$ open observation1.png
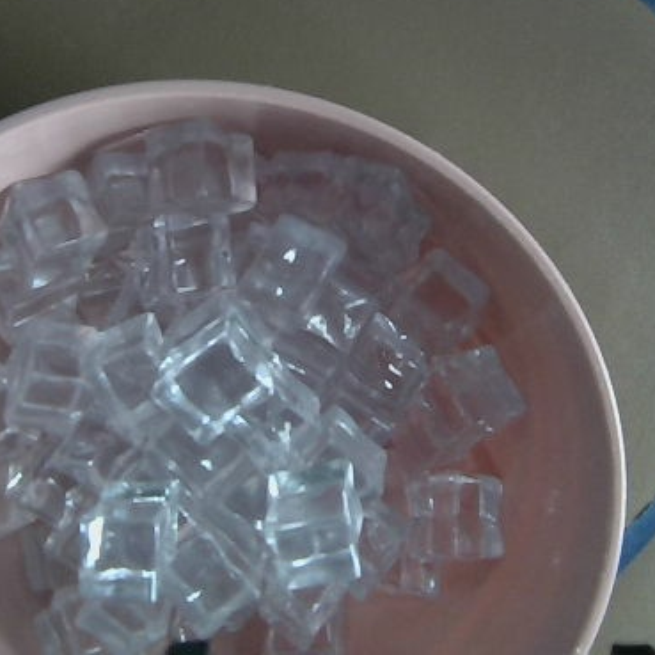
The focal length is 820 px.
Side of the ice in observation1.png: right.
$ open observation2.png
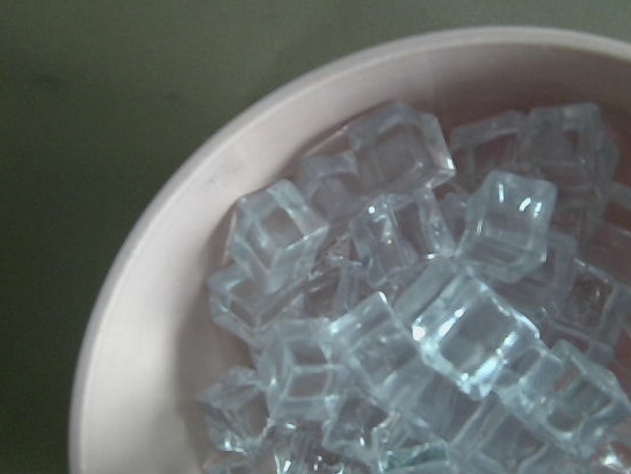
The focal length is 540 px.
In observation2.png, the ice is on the right.
